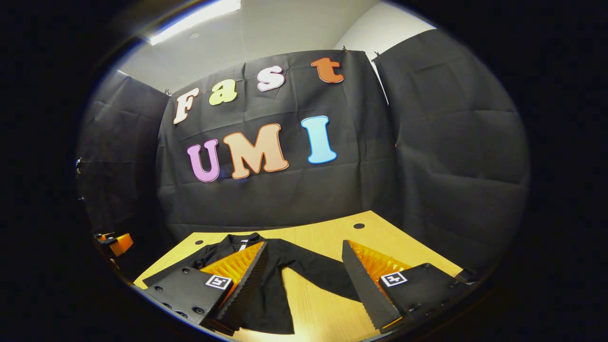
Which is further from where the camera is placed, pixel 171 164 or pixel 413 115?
pixel 171 164

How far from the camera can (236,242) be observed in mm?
667

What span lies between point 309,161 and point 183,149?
942 millimetres

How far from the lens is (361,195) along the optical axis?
952 millimetres

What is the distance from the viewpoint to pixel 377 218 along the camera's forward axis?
74.7cm

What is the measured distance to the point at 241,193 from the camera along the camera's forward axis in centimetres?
93.4

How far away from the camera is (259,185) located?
93.5cm

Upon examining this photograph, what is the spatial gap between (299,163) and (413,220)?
937mm

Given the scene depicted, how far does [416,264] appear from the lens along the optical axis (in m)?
0.342

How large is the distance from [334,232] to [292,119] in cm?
77.0

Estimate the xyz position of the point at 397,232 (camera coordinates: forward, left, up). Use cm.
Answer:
(56.9, -42.6, -22.9)

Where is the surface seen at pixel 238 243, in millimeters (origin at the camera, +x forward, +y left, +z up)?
(660, 302, -310)

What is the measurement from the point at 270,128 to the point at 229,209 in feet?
2.114

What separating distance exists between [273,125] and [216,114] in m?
0.462

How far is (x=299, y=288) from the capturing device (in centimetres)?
35.5

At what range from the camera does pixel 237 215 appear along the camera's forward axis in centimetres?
95.1

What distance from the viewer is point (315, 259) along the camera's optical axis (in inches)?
19.91

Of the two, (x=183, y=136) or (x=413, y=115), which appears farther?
(x=183, y=136)

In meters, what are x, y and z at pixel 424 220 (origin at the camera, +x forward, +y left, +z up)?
(0.811, -0.852, -0.266)

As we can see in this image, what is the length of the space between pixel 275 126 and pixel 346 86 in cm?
60.3
